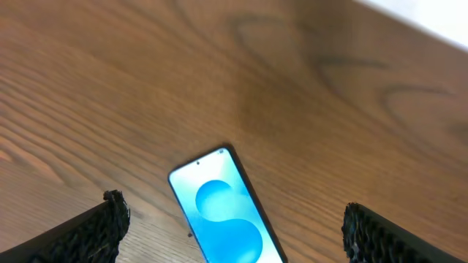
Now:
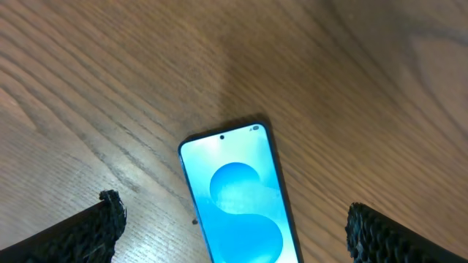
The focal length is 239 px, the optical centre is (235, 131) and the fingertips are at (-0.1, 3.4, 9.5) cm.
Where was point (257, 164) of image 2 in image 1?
[228, 179]
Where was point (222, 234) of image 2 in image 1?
[211, 239]
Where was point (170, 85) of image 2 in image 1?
[155, 133]
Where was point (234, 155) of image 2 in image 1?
[210, 175]
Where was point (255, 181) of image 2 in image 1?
[230, 192]
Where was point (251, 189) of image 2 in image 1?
[228, 199]
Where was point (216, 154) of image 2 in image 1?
[196, 176]
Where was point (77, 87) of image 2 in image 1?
[90, 147]
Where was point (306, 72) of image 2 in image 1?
[252, 105]
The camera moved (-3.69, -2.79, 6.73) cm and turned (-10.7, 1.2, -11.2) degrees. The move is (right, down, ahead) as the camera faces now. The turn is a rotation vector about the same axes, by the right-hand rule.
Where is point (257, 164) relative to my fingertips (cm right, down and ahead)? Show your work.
Match in image 1: (228, 179)
Lens distortion: small
Corrected for the turn = (228, 179) rotated by (10.7, -1.2, 11.2) degrees = (218, 131)
Disparity in x = 218 - 257 = -39 px
Pixels from centre = 218 - 235 = -17 px
Depth = (focal length * move right - pixels from centre * move ahead) / disparity = (239 * (-3.69) - (-17) * 6.73) / (-39) = (-881.91 - (-114.41)) / (-39) = -767.5 / (-39) = 19.7 cm
Right of the camera = (x - centre x) * depth / focal length = (257 - 235) * 19.7 / 239 = 1.8 cm
Down from the camera = (y - centre y) * depth / focal length = (164 - 131) * 19.7 / 239 = 2.7 cm
From the fingertips = (right, down, depth) - fingertips = (1.8, 2.7, 19.7) - (-0.1, 3.4, 9.5) = (1.9, -0.7, 10.2) cm
Would the fingertips close on that exact spot? no
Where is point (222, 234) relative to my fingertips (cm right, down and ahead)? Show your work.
Match in image 1: (211, 239)
Lens distortion: small
Corrected for the turn = (211, 239) rotated by (10.7, -1.2, 11.2) degrees = (192, 183)
Disparity in y = 183 - 234 = -51 px
Pixels from centre = 183 - 131 = 52 px
Depth = (focal length * move down - pixels from centre * move ahead) / disparity = (239 * (-2.79) - 52 * 6.73) / (-51) = (-666.81 - 349.96) / (-51) = -1016.77 / (-51) = 19.9 cm
Right of the camera = (x - centre x) * depth / focal length = (222 - 235) * 19.9 / 239 = -1.1 cm
Down from the camera = (y - centre y) * depth / focal length = (234 - 131) * 19.9 / 239 = 8.6 cm
From the fingertips = (right, down, depth) - fingertips = (-1.1, 8.6, 19.9) - (-0.1, 3.4, 9.5) = (-1.0, 5.2, 10.4) cm
Would the fingertips close on that exact spot? no
